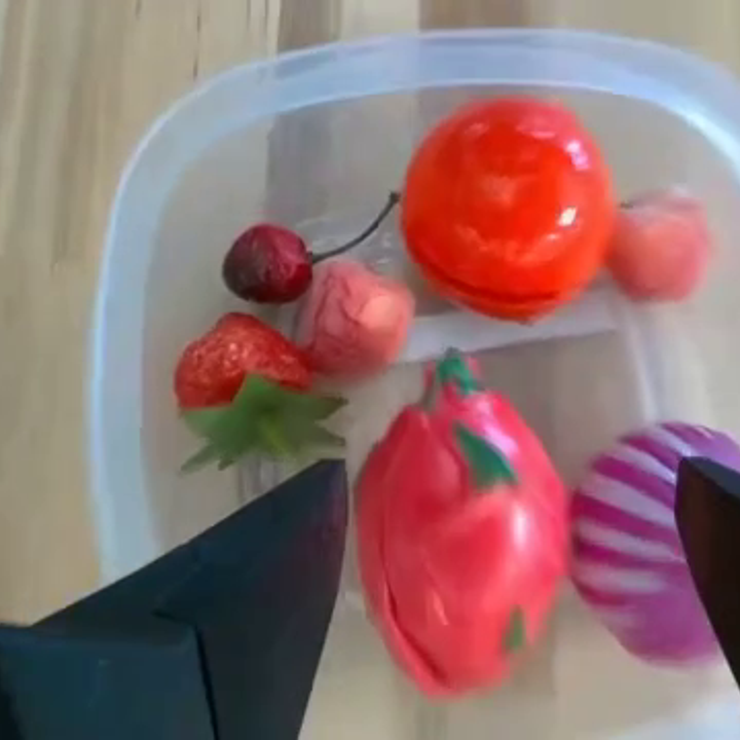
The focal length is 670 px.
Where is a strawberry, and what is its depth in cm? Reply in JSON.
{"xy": [243, 375], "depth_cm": 15.5}
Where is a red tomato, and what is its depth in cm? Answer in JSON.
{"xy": [508, 175], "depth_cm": 15.1}
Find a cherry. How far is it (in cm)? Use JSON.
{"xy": [274, 262], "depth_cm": 16.7}
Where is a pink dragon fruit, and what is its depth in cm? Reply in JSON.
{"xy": [459, 521], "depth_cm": 12.8}
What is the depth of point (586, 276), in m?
0.16
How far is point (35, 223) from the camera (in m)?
0.18
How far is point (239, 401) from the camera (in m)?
0.15
